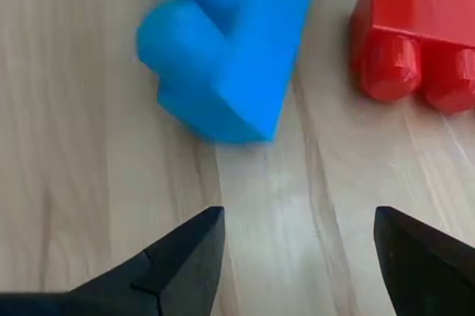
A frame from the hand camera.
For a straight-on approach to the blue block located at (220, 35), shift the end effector 2.8 cm left and 5.1 cm up.
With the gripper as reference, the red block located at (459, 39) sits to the right.
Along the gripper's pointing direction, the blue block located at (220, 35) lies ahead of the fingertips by 4.9 cm.
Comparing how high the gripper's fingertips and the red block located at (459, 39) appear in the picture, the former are lower.
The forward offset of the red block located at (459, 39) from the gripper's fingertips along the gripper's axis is 7.1 cm.
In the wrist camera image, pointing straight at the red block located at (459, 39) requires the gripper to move up.
